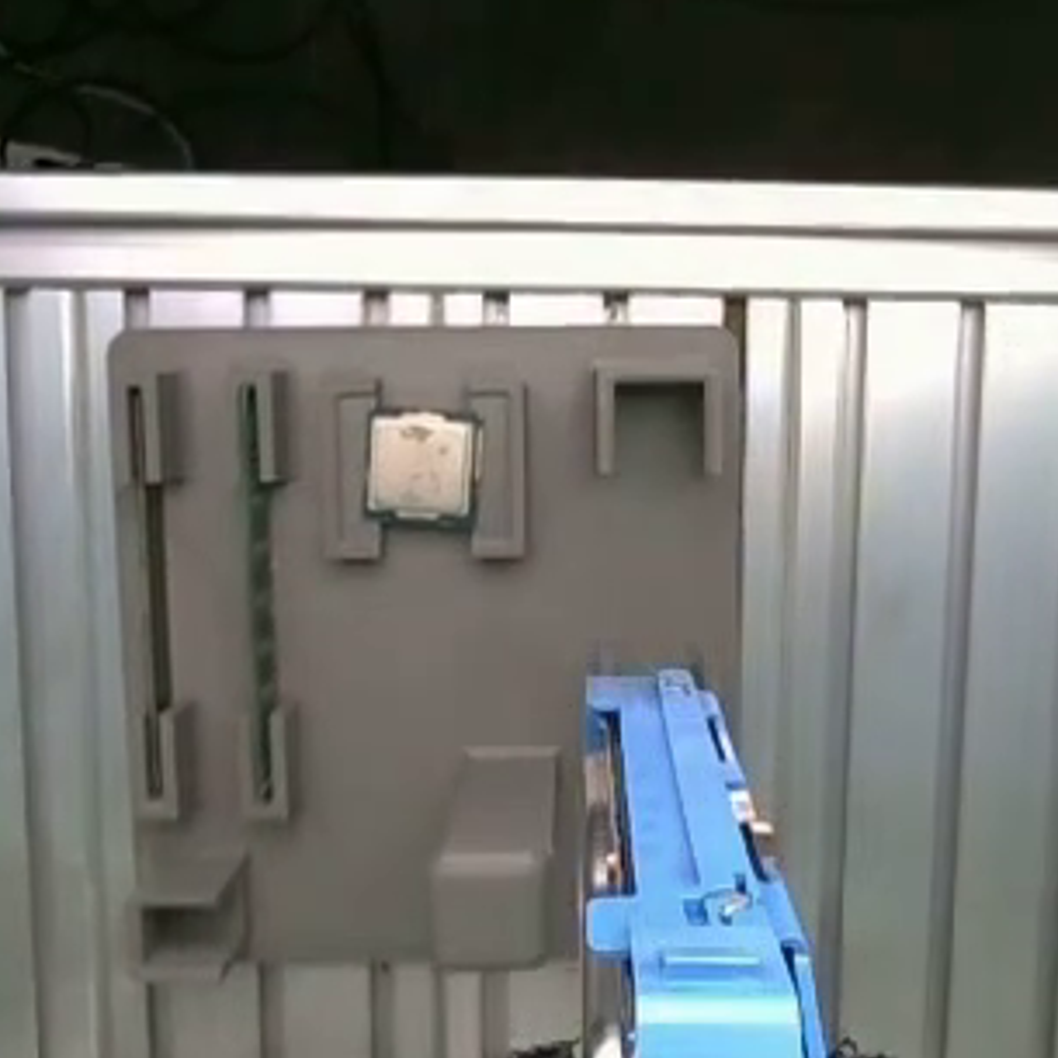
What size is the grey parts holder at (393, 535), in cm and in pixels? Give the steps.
Real size ≈ 21.4 cm
Opposite edges: (426, 332), (430, 960)
Size in pixels = sqrt((430 - 426)^2 + (960 - 332)^2) = 628 px
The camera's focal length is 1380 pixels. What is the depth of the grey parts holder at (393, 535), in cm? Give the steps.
Depth = focal length * real size / size in pixels = 1380 * 21.4 / 628 = 47.0 cm
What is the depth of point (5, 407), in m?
0.454
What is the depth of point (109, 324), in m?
0.450
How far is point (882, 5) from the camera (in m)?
1.212
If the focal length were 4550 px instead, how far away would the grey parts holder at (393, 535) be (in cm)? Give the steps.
Depth = focal length * real size / size in pixels = 4550 * 21.4 / 628 = 155.0 cm
